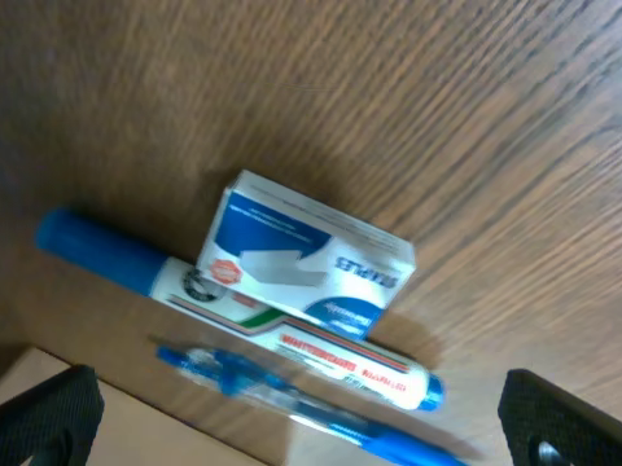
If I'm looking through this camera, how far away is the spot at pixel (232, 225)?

about 108 millimeters

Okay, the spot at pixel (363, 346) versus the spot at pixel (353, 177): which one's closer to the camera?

the spot at pixel (353, 177)

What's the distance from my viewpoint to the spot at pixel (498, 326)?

about 135 millimeters

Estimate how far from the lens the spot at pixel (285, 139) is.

about 110 millimeters

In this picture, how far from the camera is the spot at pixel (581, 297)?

about 123 millimeters

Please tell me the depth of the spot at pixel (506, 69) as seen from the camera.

about 92 millimeters

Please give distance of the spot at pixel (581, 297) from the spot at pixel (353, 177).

about 76 millimeters

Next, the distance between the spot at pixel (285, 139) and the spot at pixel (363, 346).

about 72 millimeters

